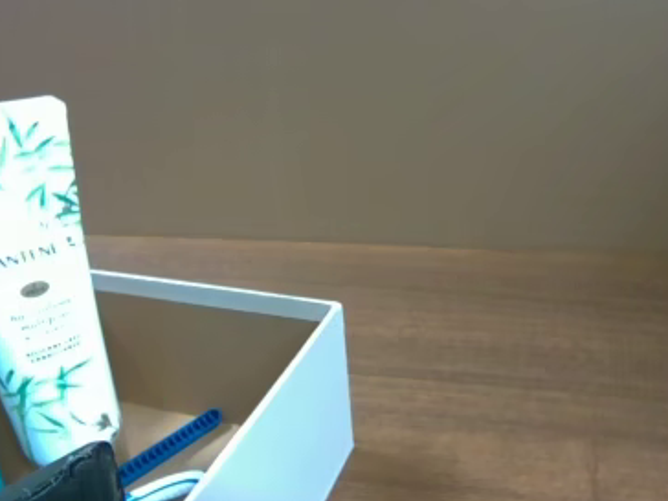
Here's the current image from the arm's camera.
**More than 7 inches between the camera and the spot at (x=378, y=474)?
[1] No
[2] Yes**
[2] Yes

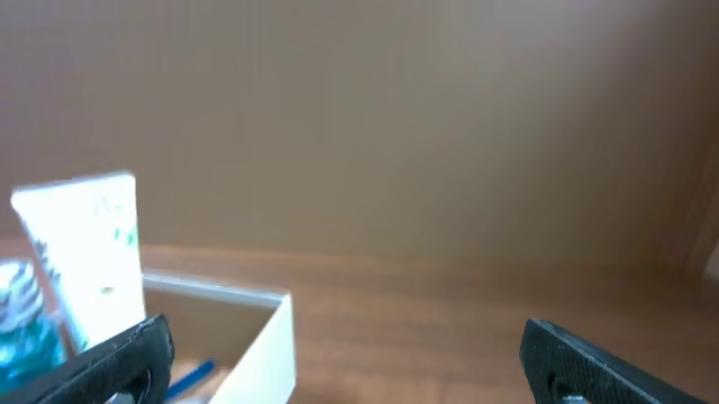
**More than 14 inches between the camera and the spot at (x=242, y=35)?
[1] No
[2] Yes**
[2] Yes

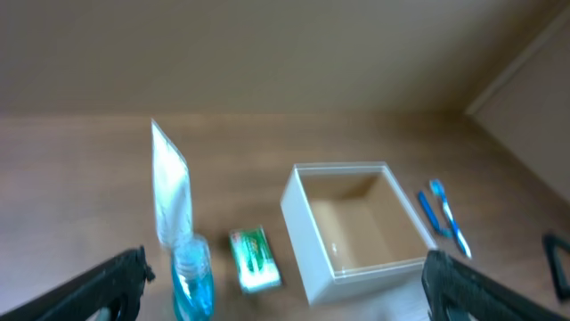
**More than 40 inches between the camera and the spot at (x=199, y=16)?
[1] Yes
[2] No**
[2] No

